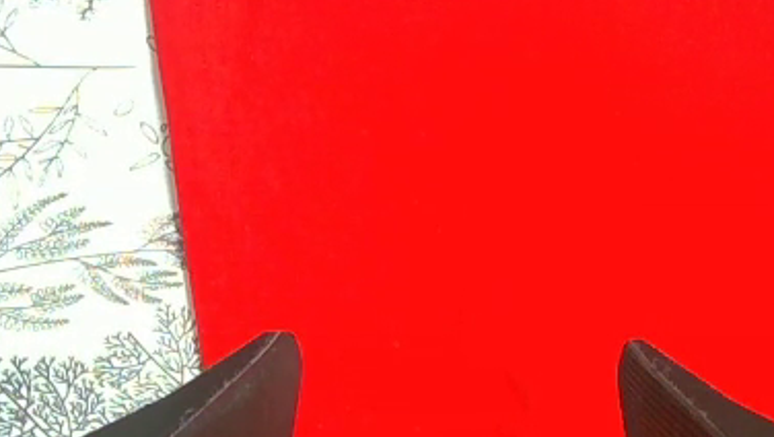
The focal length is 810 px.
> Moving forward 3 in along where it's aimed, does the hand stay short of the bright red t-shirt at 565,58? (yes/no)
yes
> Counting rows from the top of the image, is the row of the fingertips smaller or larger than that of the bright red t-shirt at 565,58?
larger
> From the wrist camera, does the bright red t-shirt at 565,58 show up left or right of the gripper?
right
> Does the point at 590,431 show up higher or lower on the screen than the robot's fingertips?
lower
